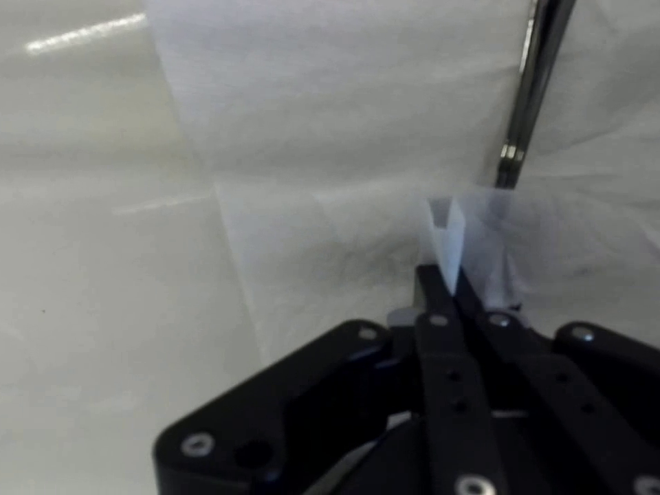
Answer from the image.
how far away is point <31, 45> from the camera in this shot
Use inches. -> 5.7
Guess how far point <309, 67> is from the lens. Use inches. -> 5.6
Tell me if point <502, 75> is farther away than point <69, 285>. -> no
Please tell me the depth of point <99, 361> as seen from the camera. Use inches. -> 8.6
What distance is point <250, 321> from the camera at in inches? -> 7.7
What is the direct line distance between point <309, 67> and point <250, 321> in inches? -> 3.9
Range to point <199, 465> in inches? -> 3.2
